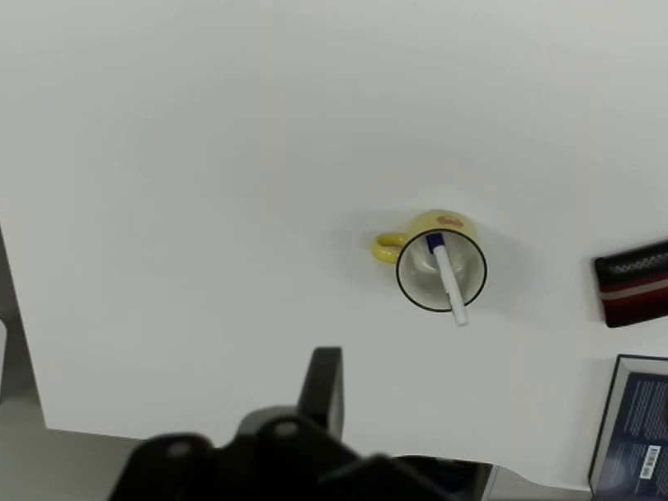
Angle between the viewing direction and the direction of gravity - 25°
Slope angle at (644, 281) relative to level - 10°
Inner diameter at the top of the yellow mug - 89mm
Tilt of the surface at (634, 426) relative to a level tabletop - 2°
